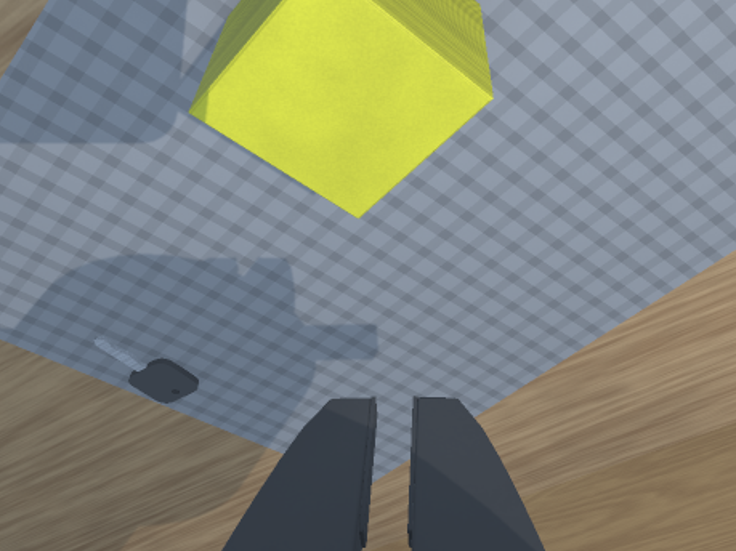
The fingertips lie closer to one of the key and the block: the block.
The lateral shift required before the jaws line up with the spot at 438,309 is 0.005m right.
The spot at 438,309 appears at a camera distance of 0.343m.
